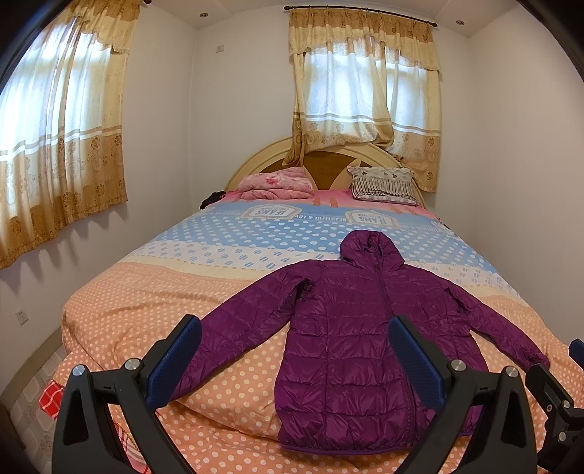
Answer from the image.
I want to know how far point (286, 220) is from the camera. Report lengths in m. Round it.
1.13
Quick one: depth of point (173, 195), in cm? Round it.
200
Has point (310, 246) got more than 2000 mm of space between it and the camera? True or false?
False
